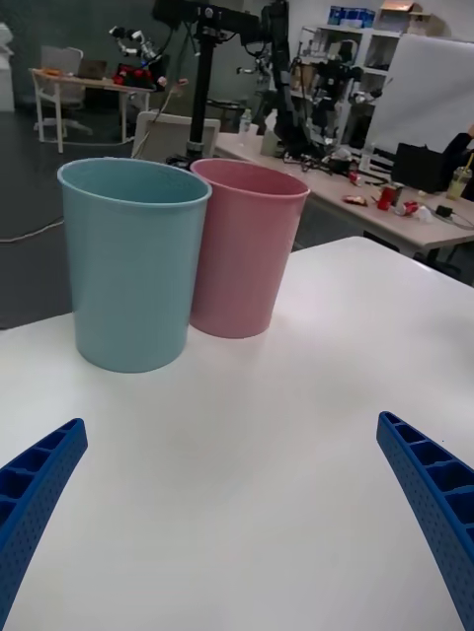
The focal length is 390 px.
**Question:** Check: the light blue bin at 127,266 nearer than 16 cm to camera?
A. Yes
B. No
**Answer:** B

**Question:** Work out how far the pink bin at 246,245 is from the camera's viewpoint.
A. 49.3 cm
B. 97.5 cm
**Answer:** A

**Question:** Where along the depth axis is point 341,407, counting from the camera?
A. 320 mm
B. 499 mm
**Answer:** B

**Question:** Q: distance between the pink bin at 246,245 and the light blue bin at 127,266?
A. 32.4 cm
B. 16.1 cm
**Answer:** B

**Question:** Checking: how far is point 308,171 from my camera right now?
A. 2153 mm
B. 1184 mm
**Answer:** A

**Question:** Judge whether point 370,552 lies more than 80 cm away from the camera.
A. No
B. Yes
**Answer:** A

